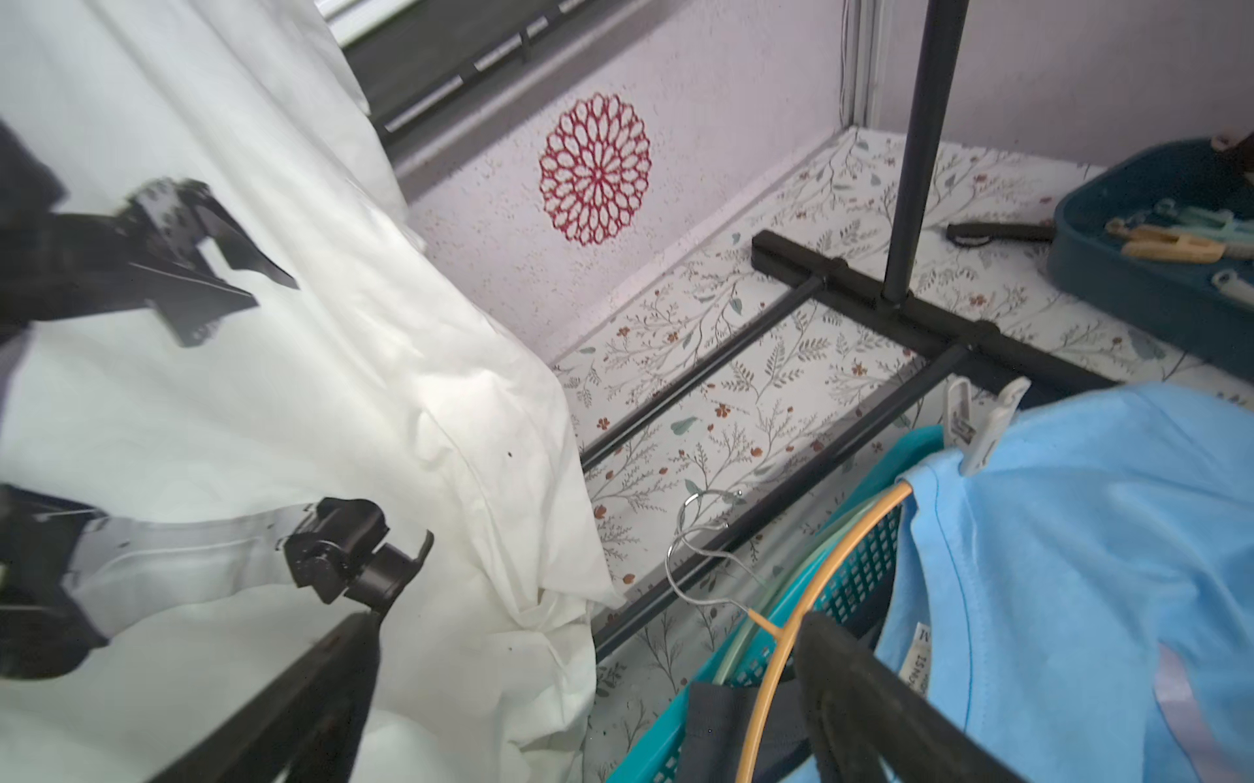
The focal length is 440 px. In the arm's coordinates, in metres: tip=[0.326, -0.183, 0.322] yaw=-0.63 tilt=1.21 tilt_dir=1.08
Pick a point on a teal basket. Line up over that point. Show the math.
Teal basket: at (846, 591)
Spot straight below the gripper: (726, 728)
Gap right in the image: about 0.083 m
Gap up in the image: about 0.066 m
Image right, in the arm's axes = (cos(yaw), sin(yaw)) = (cos(-0.63), sin(-0.63)) = (0.808, -0.589)
Image up, in the arm's axes = (-sin(yaw), cos(yaw)) = (0.589, 0.808)
Move = gap right * image right + gap up * image up = 0.083 * (0.808, -0.589) + 0.066 * (0.589, 0.808) = (0.106, 0.004) m
Target = tip + move = (0.326, -0.183) + (0.106, 0.004) = (0.432, -0.179) m
Length of the move = sqrt(0.106^2 + 0.004^2) = 0.106 m
Lined up before moving (within 0.02 m)? 0.106 >= 0.02, so no
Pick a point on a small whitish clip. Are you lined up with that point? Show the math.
Small whitish clip: at (977, 442)
Spot straight below the gripper: (726, 728)
Gap right in the image: about 0.160 m
Gap up in the image: about 0.109 m
Image right, in the arm's axes = (cos(yaw), sin(yaw)) = (cos(-0.63), sin(-0.63)) = (0.808, -0.589)
Image up, in the arm's axes = (-sin(yaw), cos(yaw)) = (0.589, 0.808)
Move = gap right * image right + gap up * image up = 0.160 * (0.808, -0.589) + 0.109 * (0.589, 0.808) = (0.193, -0.006) m
Target = tip + move = (0.326, -0.183) + (0.193, -0.006) = (0.519, -0.189) m
Length of the move = sqrt(0.193^2 + (-0.006)^2) = 0.193 m
Lined up (within 0.02 m)? 0.193 >= 0.02, so no
